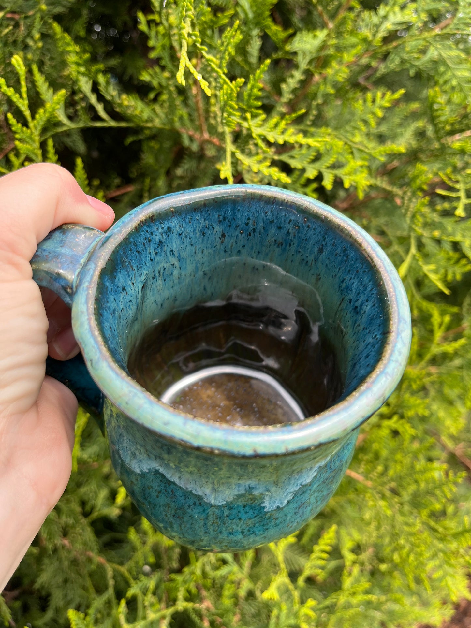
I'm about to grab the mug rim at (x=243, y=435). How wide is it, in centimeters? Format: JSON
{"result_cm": 8.8}
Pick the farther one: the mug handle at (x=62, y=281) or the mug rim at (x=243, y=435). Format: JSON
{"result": "mug handle"}
